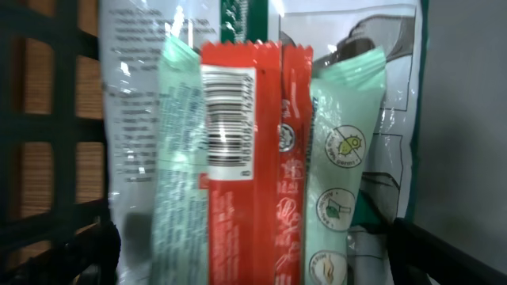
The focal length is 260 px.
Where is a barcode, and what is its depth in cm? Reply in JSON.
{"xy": [227, 81], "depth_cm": 7.3}
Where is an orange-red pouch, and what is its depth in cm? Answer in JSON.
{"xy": [240, 67], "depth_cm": 7.3}
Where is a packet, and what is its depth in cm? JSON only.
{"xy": [347, 89], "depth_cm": 7.9}
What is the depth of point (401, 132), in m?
0.089
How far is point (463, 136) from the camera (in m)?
0.097
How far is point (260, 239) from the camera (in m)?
0.072
